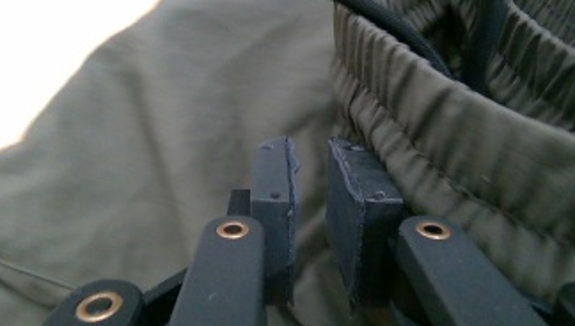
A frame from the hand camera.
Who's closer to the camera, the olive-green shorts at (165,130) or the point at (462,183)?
The point at (462,183).
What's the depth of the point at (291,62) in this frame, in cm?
21.6 centimeters.
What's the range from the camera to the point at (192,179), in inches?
6.7 inches.
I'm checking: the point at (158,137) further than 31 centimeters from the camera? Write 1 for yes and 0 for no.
0
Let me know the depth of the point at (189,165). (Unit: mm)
174 millimeters.
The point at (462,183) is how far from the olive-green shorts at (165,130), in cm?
13.5 centimeters.
